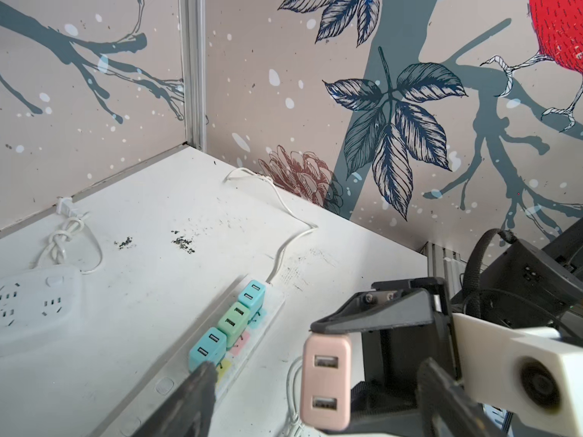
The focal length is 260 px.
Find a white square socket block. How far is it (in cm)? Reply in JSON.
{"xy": [27, 307], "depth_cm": 31.8}
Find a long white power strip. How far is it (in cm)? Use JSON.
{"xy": [162, 378], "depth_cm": 30.3}
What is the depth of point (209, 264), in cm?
47.0
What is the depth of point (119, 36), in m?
0.495
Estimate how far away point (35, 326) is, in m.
0.307
